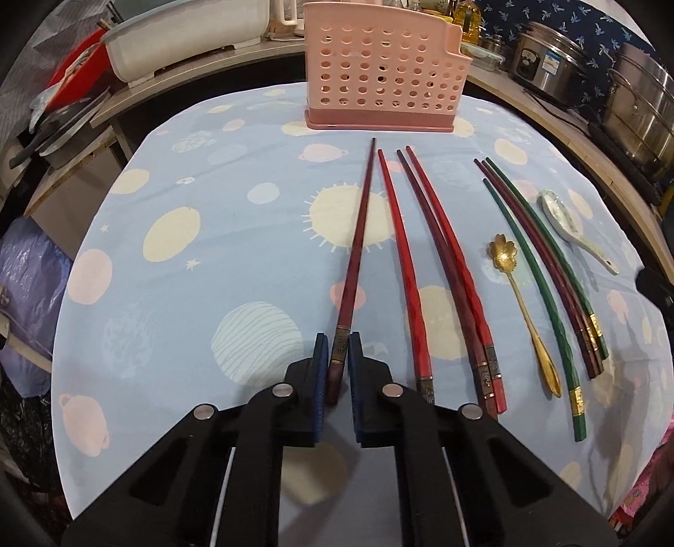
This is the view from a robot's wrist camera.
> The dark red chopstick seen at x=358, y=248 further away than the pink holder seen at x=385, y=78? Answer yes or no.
no
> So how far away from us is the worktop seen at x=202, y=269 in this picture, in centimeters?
15.0 cm
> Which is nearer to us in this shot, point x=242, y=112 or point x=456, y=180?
point x=456, y=180
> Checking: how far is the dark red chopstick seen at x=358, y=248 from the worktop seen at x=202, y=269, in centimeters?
10.1 cm
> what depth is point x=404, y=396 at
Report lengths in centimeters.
7.5 cm
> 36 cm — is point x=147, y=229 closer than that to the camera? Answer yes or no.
yes
